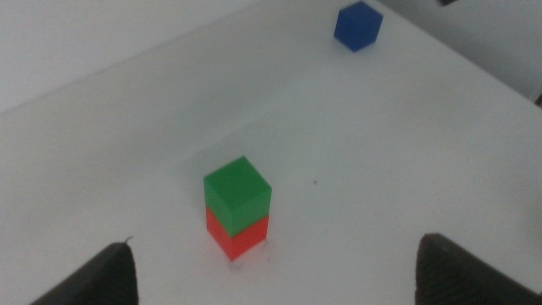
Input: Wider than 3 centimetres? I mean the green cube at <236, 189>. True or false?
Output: true
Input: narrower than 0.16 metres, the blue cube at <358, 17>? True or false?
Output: true
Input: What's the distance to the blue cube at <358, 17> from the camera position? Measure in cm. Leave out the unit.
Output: 72.1
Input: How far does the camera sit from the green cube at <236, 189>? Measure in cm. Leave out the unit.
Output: 45.2
